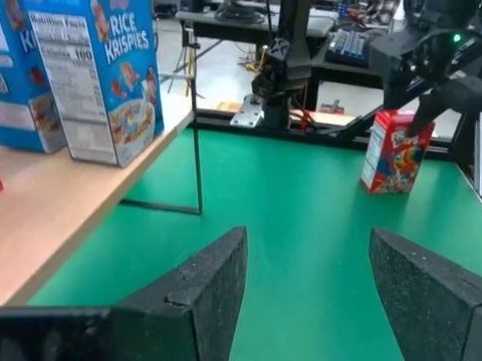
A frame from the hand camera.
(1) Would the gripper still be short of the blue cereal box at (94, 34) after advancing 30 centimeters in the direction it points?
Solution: no
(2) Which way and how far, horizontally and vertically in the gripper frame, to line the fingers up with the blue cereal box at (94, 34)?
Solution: Move 4.7 inches to the left and 2.9 inches up.
